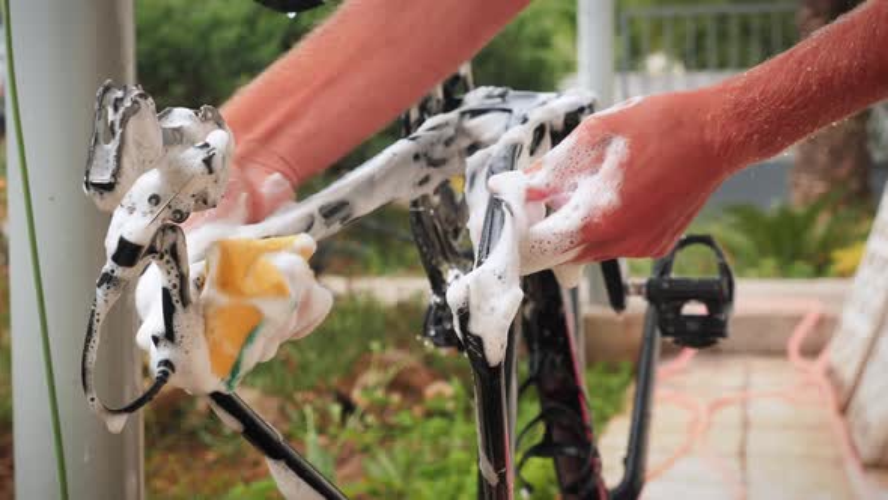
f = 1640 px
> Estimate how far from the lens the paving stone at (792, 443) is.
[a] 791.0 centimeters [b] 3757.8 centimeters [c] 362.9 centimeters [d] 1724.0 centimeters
[c]
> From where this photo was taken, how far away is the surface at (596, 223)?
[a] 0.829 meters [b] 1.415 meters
[b]
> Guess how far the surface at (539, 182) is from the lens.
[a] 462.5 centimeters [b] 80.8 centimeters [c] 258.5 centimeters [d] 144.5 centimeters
[d]
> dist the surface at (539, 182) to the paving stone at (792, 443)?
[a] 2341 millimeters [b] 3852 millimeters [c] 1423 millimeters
[a]
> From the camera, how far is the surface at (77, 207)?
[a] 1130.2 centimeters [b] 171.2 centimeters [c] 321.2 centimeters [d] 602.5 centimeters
[b]
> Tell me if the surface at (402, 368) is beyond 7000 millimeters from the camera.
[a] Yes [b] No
[b]
